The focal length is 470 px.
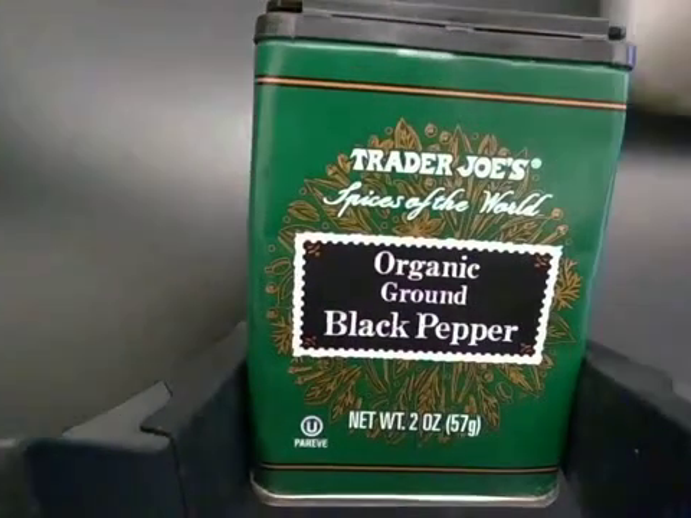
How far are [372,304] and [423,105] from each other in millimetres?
31

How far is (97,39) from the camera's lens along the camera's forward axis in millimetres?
158

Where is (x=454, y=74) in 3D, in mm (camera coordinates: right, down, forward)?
(16, -27, 68)

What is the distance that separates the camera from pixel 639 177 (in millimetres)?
177

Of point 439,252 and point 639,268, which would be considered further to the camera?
point 639,268

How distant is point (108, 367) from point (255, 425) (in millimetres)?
108

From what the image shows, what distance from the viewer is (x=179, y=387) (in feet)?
0.23

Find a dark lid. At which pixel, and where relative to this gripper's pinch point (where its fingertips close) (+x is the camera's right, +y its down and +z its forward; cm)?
(444,26), offset (0.2, -5.4, -4.2)

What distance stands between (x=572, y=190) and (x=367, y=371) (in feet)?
0.14

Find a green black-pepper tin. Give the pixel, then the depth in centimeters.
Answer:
(436, 259), 7.4 centimeters

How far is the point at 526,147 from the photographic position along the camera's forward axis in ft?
0.23

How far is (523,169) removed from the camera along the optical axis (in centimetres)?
7.1

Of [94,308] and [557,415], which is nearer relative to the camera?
[557,415]

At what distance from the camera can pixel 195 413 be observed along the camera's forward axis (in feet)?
0.21

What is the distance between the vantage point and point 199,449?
65 millimetres

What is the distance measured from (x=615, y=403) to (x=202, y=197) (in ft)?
0.45

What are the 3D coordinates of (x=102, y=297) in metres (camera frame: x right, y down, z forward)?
(-0.084, 0.013, 0.163)

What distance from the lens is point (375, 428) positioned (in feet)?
0.26

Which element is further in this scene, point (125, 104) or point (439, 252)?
point (125, 104)
